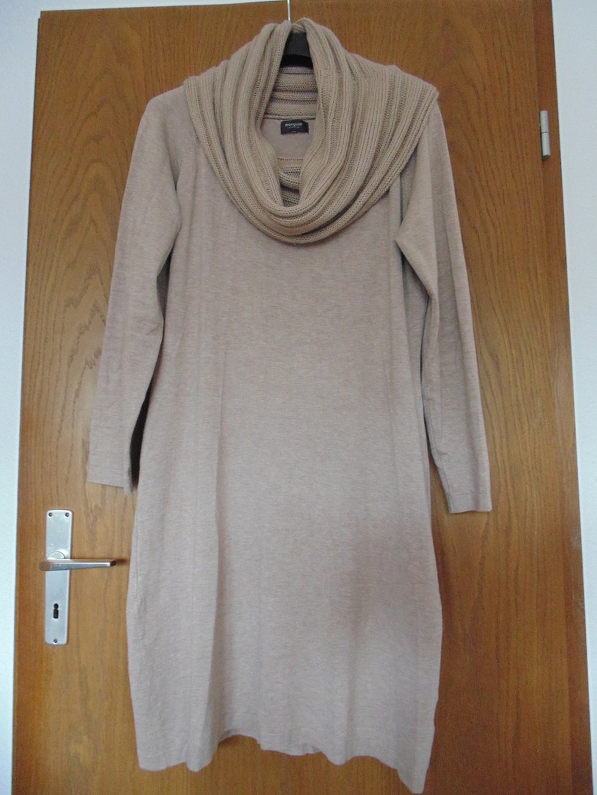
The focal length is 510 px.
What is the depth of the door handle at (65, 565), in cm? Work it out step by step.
Edges: (69, 510), (51, 645)
Actual size ≈ 20.7 cm
Apparent size = sqrt((69 - 51)^2 + (645 - 510)^2) = 136 px
Distance from the camera = focal length * actual size / apparent size = 510 * 20.7 / 136 = 77.6 cm
